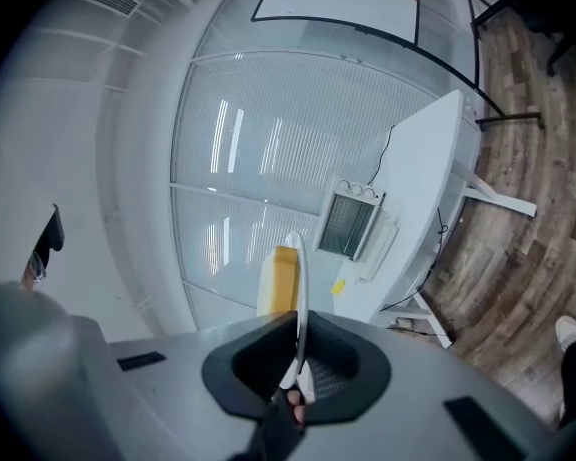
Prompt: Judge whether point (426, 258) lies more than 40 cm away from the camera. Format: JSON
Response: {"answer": true}

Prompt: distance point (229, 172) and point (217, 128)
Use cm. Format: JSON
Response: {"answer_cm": 29.8}

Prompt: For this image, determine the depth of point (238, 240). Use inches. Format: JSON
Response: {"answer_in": 42.2}

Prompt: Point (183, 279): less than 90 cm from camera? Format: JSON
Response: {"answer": false}

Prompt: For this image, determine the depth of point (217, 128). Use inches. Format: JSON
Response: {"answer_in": 32.2}

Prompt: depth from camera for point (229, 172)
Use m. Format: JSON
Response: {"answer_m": 0.911}

